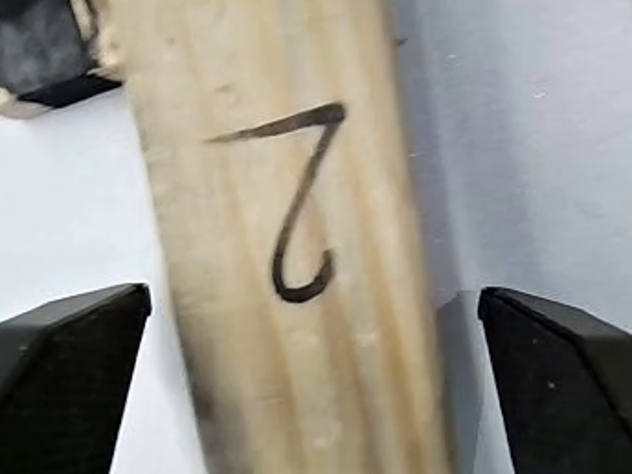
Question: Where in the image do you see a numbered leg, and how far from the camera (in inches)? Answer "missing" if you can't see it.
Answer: column 289, row 50, 3.3 in

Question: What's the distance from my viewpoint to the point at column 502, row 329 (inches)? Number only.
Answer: 3.4

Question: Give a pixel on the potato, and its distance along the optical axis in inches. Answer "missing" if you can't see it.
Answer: missing

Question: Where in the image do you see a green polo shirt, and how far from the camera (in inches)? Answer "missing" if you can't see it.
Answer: missing

